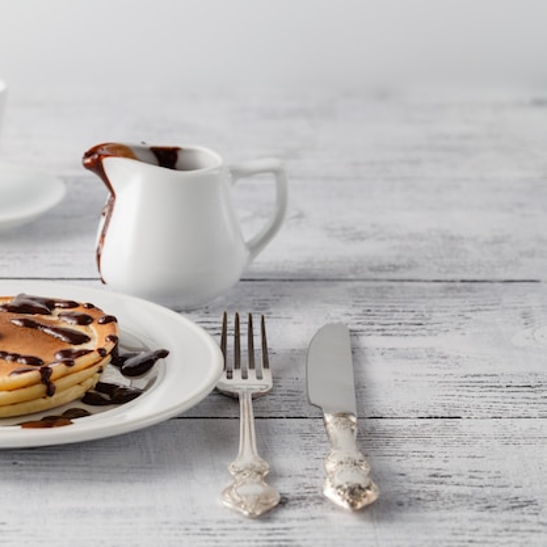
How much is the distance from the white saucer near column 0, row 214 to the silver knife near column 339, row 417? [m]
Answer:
The Euclidean distance from the white saucer near column 0, row 214 to the silver knife near column 339, row 417 measures 0.367 meters.
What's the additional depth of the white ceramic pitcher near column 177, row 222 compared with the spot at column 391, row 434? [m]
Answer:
How much farther the white ceramic pitcher near column 177, row 222 is than the spot at column 391, row 434 from the camera: 0.133 meters.
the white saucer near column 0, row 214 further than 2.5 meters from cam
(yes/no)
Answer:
No.
